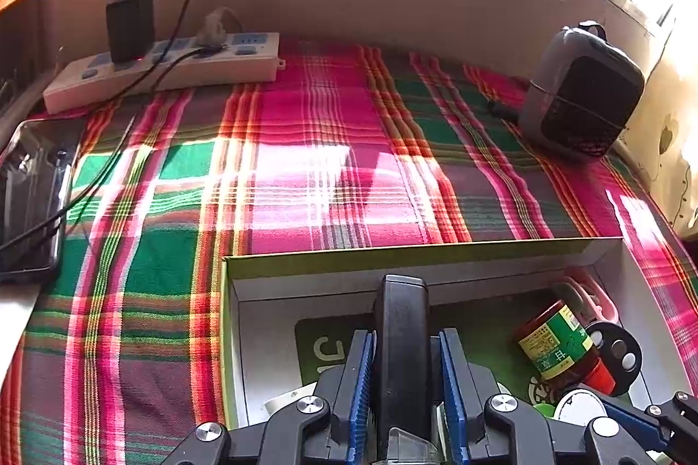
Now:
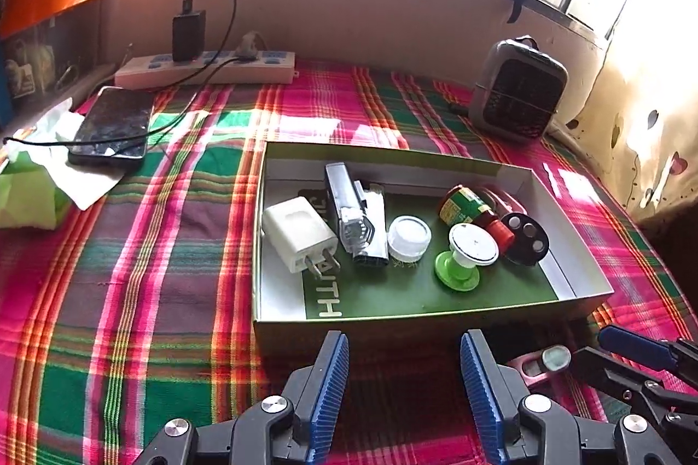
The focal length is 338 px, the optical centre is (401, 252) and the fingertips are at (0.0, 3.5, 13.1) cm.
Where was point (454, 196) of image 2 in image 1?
[552, 321]
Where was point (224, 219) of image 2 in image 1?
[182, 394]
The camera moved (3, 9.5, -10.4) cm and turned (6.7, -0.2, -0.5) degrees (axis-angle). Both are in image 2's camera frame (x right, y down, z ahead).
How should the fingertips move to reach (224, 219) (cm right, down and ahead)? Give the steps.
In image 1: (182, 394)
Lens distortion: too large to triangulate
Depth by eye ~ 20.6 cm
Right of the camera ~ -12.0 cm
Down from the camera ~ -2.3 cm
From the fingertips = (right, down, depth) - fingertips = (-12.0, -2.3, 20.6) - (0.0, 3.5, 13.1) = (-12.0, -5.8, 7.5) cm
Would closing now pinch that exact spot? no
